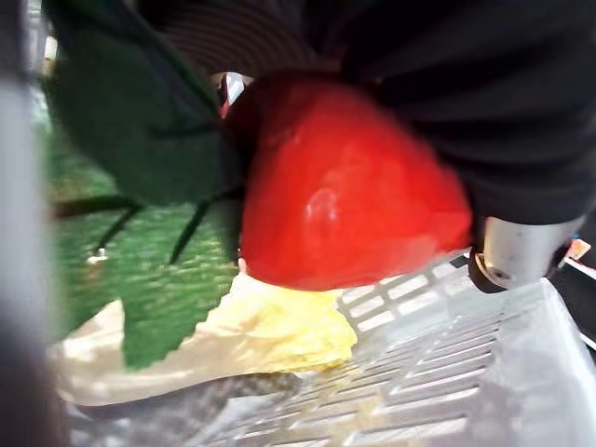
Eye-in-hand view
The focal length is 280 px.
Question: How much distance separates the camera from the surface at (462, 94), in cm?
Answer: approx. 4.8 cm

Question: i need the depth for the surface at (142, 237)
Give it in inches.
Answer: approx. 2.5 in

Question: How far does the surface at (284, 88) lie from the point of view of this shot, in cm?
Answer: approx. 6.0 cm

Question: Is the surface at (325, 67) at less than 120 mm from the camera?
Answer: yes

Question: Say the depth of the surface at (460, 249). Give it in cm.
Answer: approx. 8.4 cm

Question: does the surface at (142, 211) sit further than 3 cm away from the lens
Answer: yes

